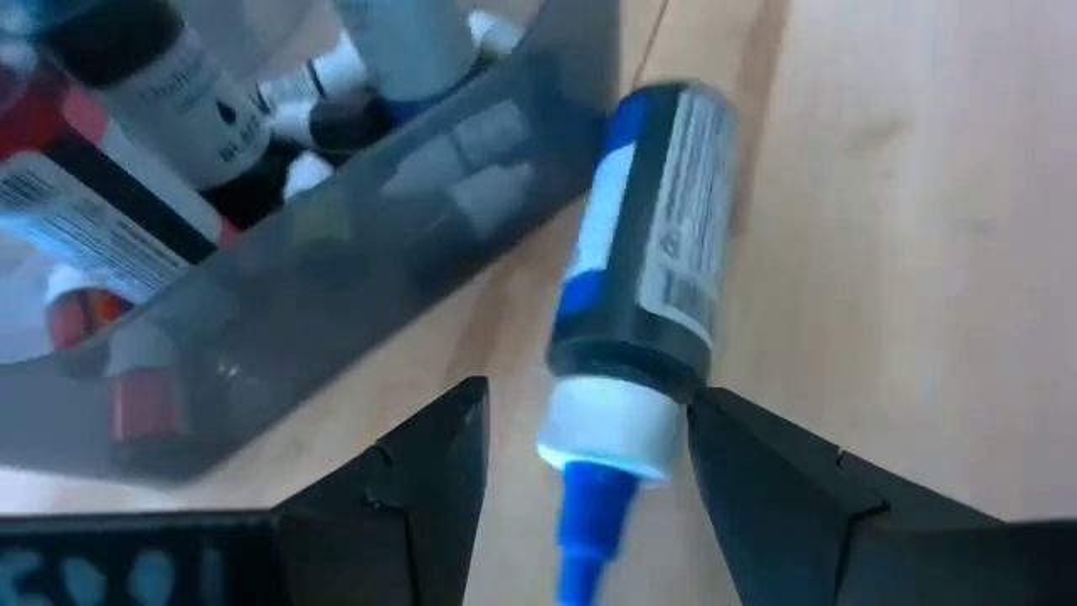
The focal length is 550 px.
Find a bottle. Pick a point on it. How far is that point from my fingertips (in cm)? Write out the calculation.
Where the fingertips would meet: pixel (593, 403), depth ≈ 11.0 cm
Bottle: pixel (633, 322), depth ≈ 10.4 cm
Ahead = object depth - fingertip depth = 10.4 - 11.0 = -0.6 cm
Right of the fingertips ≈ 0.7 cm
Down from the fingertips ≈ -1.6 cm
Distance = sqrt(ahead^2 + right^2 + down^2) = sqrt((-0.6)^2 + 0.7^2 + (-1.6)^2) = 1.8 cm
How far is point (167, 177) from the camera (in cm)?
14.0
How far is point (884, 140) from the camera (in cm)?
15.5
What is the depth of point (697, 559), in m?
0.111
